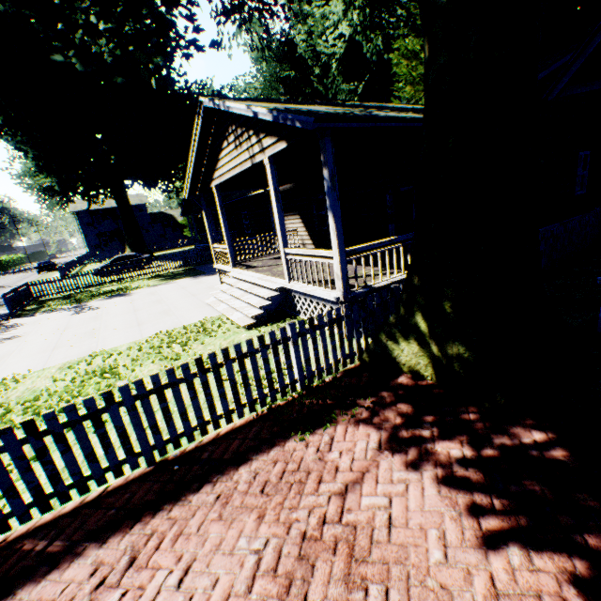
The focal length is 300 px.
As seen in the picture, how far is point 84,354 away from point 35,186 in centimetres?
3668

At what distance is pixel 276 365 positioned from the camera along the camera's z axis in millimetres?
4938

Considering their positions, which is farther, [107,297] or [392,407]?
[107,297]

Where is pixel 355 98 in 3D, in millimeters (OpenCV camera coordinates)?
(6907, -25443, 37781)

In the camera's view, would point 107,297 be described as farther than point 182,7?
Yes

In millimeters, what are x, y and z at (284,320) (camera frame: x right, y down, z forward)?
(-488, 600, 8930)

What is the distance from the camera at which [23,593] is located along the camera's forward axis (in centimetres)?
286

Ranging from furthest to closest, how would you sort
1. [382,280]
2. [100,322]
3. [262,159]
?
[100,322] → [262,159] → [382,280]

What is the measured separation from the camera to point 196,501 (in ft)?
11.5

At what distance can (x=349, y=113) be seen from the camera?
20.9ft

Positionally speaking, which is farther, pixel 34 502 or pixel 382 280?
pixel 382 280

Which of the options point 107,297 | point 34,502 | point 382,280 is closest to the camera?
point 34,502

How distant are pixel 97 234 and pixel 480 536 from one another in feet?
193

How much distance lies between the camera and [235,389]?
15.2 feet

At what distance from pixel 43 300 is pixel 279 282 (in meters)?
18.7

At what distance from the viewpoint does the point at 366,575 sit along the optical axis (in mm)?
2582

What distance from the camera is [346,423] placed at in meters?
4.38

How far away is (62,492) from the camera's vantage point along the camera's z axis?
3654mm

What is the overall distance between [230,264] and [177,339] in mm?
5113

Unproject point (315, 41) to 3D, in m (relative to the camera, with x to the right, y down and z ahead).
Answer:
(1.87, -31.29, 36.34)

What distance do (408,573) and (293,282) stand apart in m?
6.82

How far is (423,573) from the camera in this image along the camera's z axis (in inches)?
99.7

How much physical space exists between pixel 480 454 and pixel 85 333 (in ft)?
40.0
